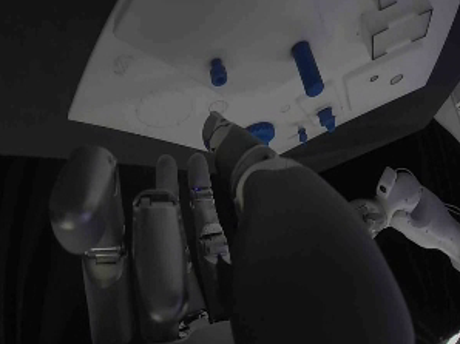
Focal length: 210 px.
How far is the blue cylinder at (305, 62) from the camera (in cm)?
15.3
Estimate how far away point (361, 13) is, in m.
0.142
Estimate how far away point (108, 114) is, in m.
0.180
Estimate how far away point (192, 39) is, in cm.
12.4
